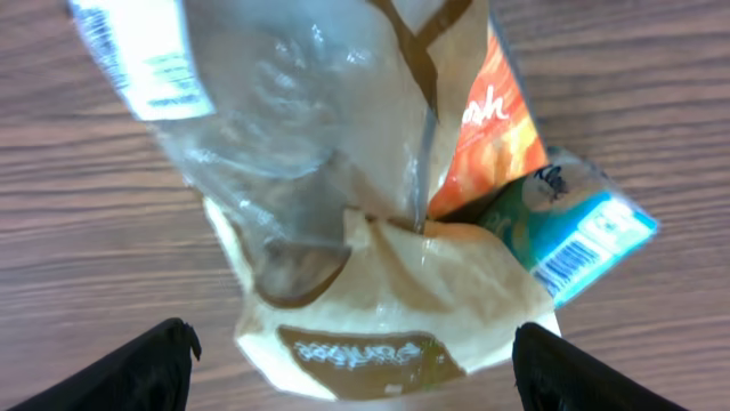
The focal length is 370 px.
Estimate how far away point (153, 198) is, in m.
0.176
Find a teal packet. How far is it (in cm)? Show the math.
Position in the image: (566, 220)
Opposite edges: (526, 177), (610, 267)
Apparent size = sqrt((610 - 526)**2 + (267 - 177)**2) = 123 px
Actual size ~ 4.4 cm
Distance = focal length * actual size / apparent size = 370 * 4.4 / 123 = 13.2 cm
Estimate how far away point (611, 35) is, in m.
0.142
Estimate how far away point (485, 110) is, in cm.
13.1
